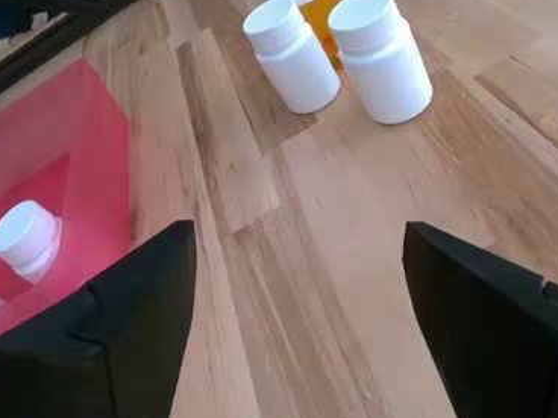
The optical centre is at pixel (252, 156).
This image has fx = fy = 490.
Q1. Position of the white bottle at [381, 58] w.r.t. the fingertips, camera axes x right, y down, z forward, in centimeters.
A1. (5.2, -6.9, 14.8)

